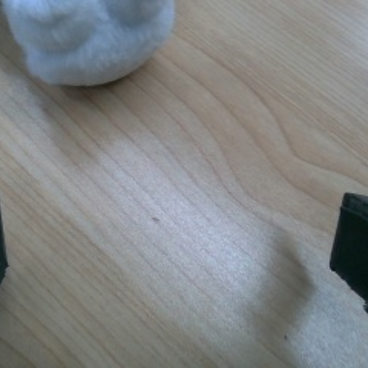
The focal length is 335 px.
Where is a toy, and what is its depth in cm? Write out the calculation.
Position in the image: (89, 34)
Edge pixels: (19, 42), (161, 42)
Size in the image = 161 - 19 = 142 px
True size: about 4.4 cm
Distance = focal length * true size / size in the image = 335 * 4.4 / 142 = 10.4 cm
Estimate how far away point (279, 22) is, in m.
0.146
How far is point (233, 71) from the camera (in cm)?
13.5
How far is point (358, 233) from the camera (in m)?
0.076
